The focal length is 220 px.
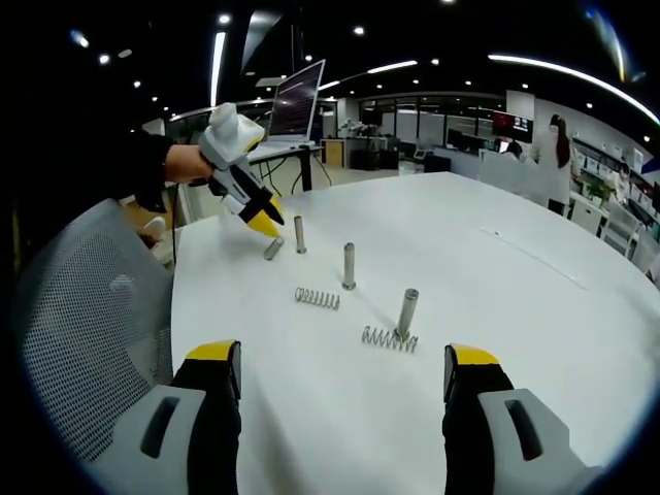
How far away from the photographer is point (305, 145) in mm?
497

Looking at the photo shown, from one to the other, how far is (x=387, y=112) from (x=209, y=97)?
486.3cm

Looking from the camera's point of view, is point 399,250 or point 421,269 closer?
point 421,269

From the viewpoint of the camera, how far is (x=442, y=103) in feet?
13.677

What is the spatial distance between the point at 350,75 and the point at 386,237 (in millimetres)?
5703

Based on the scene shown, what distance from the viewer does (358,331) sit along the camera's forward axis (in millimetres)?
210

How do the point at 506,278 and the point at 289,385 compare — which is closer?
the point at 289,385

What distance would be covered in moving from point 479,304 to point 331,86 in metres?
6.522

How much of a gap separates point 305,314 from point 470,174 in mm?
4643

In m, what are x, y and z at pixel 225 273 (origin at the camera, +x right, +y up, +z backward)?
(-0.170, -0.034, -0.296)

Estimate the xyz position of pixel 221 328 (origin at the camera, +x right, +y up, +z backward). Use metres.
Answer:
(-0.131, -0.086, -0.208)

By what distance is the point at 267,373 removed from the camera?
0.545 ft

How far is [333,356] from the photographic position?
18.5cm

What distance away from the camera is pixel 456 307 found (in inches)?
8.93

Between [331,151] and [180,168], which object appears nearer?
[180,168]

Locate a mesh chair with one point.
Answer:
[84, 330]

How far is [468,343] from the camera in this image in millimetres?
181

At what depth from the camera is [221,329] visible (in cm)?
20.7
